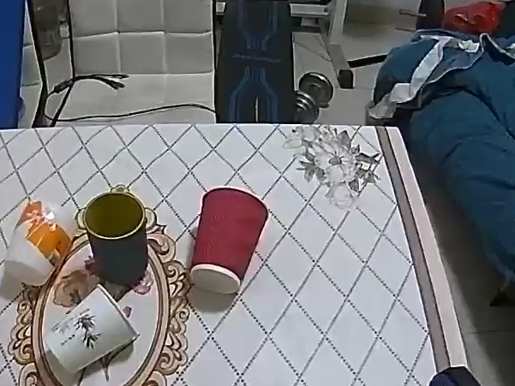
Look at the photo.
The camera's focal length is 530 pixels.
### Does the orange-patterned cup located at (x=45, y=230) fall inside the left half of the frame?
Yes

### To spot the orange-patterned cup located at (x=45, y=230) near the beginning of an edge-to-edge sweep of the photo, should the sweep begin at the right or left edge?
Left

